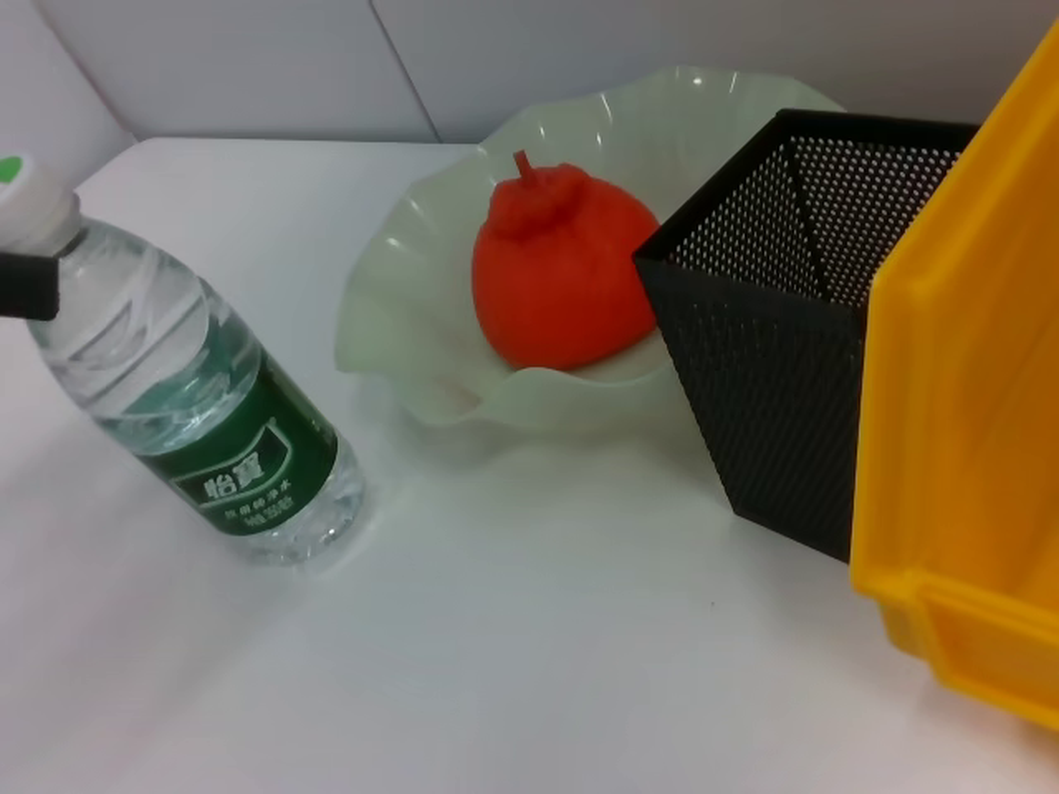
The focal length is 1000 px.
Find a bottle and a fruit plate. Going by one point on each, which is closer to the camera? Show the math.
Bottle: pixel (144, 346), depth ≈ 32.1 cm
Fruit plate: pixel (656, 136), depth ≈ 46.9 cm
Comparison: 32.1 < 46.9
Answer: bottle
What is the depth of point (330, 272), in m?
0.57
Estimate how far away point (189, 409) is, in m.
0.34
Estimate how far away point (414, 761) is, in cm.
31.1
